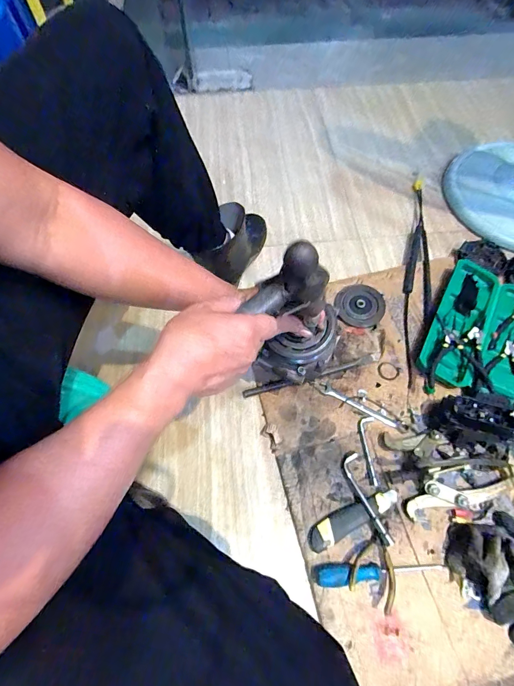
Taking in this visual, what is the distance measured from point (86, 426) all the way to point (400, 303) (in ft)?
2.320

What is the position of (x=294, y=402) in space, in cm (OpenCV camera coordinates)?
(7.1, 11.3, 67.2)

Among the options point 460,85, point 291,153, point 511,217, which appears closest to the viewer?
point 511,217

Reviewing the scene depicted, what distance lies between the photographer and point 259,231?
0.829m

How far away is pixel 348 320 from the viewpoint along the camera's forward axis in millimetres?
766

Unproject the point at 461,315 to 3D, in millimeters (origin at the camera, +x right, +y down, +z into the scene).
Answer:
(441, -60, 762)

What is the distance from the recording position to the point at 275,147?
3.440 ft

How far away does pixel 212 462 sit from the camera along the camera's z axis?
63.2cm

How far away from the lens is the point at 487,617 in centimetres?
51.7

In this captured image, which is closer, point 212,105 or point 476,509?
point 476,509

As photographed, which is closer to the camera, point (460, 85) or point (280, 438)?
point (280, 438)

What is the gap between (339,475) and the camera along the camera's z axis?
612 millimetres

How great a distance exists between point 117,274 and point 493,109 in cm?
155.4

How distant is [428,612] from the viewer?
52.2 centimetres

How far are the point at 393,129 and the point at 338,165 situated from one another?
268mm

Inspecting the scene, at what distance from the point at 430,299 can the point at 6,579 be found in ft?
2.687

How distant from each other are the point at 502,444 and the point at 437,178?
759mm

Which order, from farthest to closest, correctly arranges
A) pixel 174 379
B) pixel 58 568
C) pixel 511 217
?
pixel 511 217, pixel 174 379, pixel 58 568

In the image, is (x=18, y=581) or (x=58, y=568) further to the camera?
(x=58, y=568)

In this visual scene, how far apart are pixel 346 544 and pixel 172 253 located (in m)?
0.509

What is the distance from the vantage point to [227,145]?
1.041m

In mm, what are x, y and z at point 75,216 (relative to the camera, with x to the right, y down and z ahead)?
(-170, -119, 333)

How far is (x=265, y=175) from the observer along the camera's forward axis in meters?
1.014
